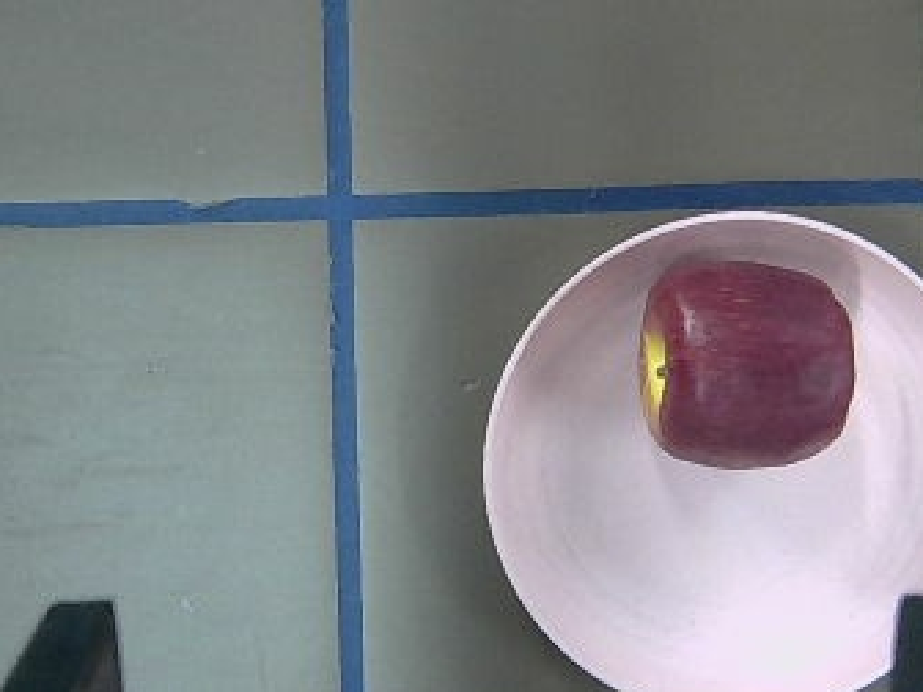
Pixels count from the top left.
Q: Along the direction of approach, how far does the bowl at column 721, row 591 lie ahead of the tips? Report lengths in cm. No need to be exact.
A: 34 cm
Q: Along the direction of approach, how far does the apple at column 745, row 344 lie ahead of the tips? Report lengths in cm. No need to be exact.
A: 28 cm
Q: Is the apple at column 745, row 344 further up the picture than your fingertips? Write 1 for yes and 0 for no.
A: 1
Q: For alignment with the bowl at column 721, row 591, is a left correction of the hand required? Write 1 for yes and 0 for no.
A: 0
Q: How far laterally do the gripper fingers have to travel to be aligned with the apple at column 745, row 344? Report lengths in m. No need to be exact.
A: Right 0.10 m
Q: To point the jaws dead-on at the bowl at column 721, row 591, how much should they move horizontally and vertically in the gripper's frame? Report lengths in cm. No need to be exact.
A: Right 11 cm; down 14 cm
